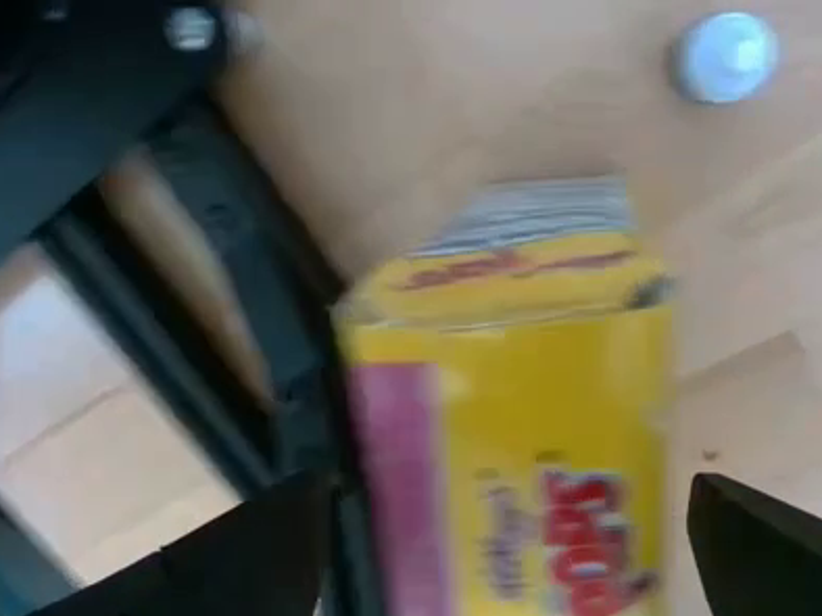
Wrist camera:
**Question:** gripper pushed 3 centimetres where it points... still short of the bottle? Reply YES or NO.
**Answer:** YES.

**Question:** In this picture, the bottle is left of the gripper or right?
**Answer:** Right.

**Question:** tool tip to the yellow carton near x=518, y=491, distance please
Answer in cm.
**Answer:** 2.1 centimetres.

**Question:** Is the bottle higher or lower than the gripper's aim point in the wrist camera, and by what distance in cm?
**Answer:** 7.1 centimetres up.

